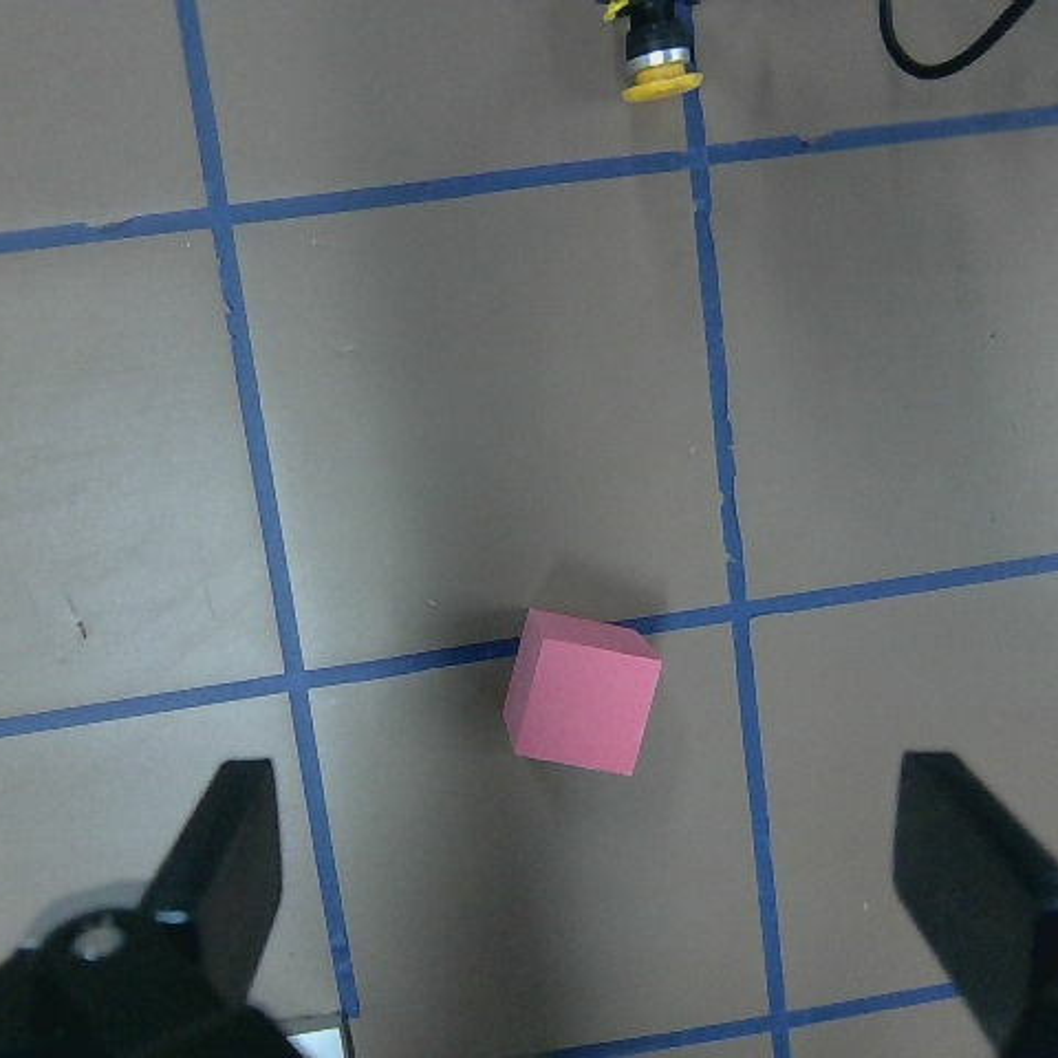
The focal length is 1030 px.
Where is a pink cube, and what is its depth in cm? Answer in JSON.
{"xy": [585, 673], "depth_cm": 48.4}
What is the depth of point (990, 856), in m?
0.115
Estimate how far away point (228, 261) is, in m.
0.499
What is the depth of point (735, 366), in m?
0.531
